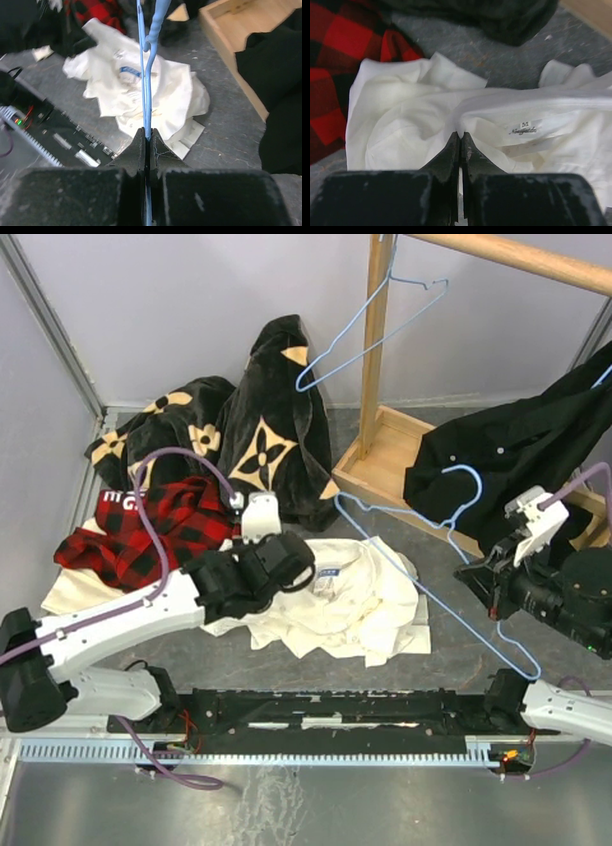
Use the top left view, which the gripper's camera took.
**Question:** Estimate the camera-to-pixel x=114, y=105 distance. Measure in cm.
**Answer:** 44.9 centimeters

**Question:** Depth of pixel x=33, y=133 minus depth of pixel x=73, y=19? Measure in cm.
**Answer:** 23.1 centimeters

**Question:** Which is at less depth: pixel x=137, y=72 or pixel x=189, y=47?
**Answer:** pixel x=137, y=72

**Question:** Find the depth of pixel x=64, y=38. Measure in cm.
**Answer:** 30.9 centimeters

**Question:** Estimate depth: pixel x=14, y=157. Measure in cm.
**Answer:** 53.7 centimeters

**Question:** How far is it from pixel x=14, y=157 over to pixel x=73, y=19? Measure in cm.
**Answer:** 45.5 centimeters

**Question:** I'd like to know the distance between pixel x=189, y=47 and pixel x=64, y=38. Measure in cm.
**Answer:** 35.7 centimeters

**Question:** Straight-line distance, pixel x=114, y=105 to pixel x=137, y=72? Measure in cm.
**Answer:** 10.2 centimeters

